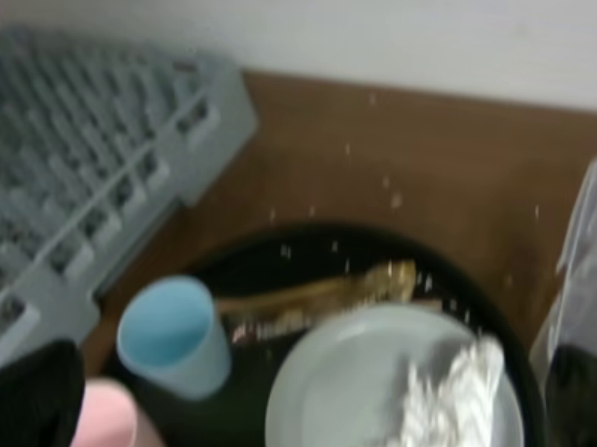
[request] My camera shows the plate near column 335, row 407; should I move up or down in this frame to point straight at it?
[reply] Down.
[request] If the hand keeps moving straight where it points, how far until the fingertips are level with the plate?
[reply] Roughly 20.5 cm.
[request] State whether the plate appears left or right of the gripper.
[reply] Right.
